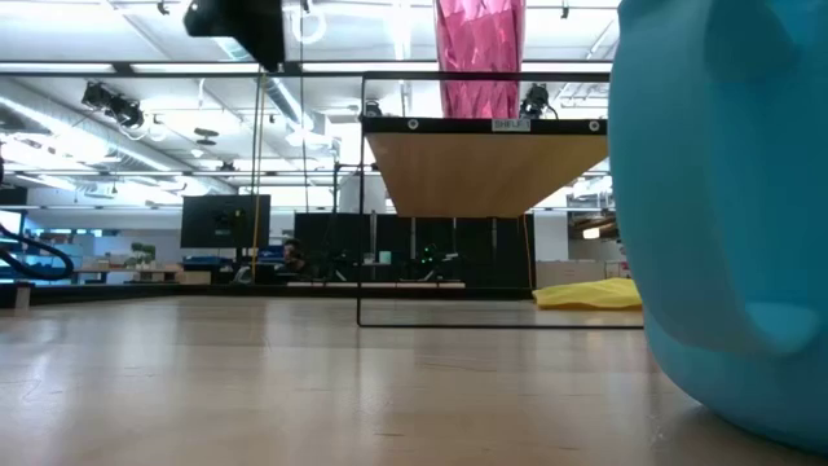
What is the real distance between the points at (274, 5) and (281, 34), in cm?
2.2
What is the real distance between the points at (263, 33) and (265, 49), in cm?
2.5
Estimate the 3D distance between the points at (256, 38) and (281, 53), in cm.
3.3
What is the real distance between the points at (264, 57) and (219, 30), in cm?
10.3
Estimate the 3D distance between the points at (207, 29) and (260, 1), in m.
0.115
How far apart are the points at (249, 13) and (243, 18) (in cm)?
3.2
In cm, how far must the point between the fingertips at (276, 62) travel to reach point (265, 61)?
1.0
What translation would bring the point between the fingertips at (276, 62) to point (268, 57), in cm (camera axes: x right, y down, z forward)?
-0.8, -0.6, 0.4
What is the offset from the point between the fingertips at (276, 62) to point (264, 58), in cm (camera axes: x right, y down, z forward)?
-1.1, -0.4, 0.2
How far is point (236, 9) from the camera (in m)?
0.360
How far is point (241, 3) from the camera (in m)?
0.333
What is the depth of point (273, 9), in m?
0.343
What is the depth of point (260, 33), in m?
0.342
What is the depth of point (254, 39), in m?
0.361
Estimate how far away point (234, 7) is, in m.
0.360
